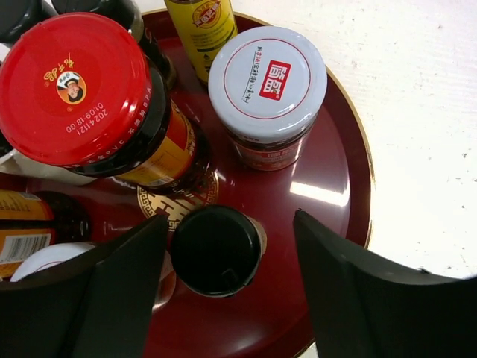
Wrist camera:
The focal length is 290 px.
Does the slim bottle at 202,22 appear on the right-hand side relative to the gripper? No.
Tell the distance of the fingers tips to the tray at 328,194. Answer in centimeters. 11.0 centimetres.
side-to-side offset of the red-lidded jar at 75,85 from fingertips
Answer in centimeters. Left by 6.0 centimetres.
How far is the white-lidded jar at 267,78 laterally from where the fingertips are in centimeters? Right by 2.0 centimetres.
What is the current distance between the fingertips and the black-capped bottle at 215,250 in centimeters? 2.3 centimetres.
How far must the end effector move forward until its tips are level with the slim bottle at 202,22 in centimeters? 10.0 centimetres.
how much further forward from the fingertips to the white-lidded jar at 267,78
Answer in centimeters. 5.5 centimetres.
